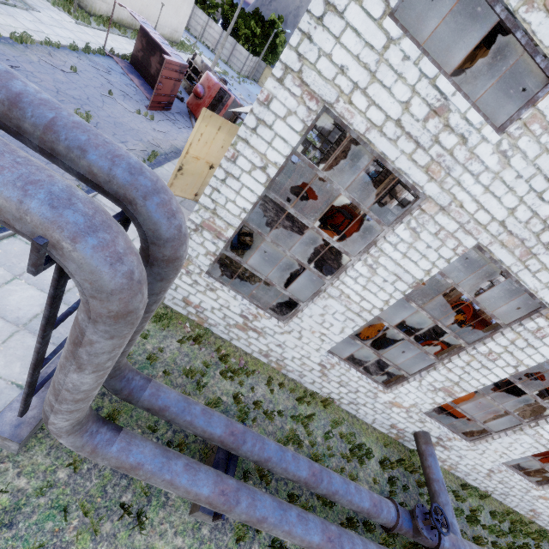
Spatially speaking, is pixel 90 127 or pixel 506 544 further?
pixel 506 544

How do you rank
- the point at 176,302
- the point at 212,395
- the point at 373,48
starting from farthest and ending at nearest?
the point at 176,302 > the point at 212,395 > the point at 373,48

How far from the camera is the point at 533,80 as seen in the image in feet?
30.4

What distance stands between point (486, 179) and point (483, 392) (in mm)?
7223

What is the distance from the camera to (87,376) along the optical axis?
3.20 m

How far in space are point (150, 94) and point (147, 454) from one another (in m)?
21.6

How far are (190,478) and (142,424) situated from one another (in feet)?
6.29

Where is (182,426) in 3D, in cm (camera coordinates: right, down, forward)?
(-191, 315, 568)

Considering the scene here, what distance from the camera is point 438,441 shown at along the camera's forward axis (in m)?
10.6

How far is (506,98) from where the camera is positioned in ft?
38.7

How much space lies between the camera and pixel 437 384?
8859mm

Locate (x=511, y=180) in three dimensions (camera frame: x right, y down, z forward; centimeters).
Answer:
(464, -184, 537)

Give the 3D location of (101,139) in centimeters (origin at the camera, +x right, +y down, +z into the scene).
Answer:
(-183, -143, 290)

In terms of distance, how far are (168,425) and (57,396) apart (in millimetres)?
3558

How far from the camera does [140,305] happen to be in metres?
2.71

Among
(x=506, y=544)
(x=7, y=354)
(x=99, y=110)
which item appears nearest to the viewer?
(x=7, y=354)

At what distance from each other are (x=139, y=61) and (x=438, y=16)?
19.1 meters

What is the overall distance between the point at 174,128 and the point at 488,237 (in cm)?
1833

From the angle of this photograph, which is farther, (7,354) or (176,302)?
(176,302)

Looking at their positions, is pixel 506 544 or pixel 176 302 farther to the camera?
pixel 506 544

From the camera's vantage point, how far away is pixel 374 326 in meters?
12.6

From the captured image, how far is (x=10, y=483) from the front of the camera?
14.9 feet

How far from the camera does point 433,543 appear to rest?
7.36 meters
